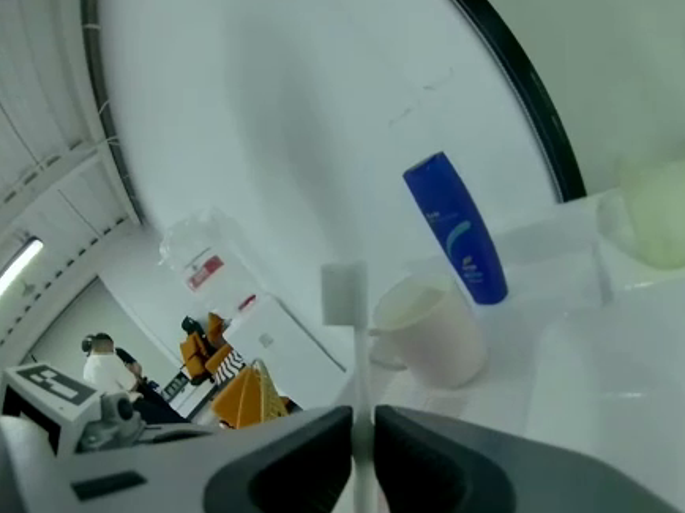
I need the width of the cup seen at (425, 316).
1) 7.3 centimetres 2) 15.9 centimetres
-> 1) 7.3 centimetres
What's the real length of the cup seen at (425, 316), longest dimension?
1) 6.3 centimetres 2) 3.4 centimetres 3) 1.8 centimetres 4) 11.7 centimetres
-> 4) 11.7 centimetres
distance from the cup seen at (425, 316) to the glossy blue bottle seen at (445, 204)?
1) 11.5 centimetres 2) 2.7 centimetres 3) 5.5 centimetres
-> 1) 11.5 centimetres
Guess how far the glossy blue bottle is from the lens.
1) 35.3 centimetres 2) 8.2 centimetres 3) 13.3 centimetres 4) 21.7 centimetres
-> 4) 21.7 centimetres
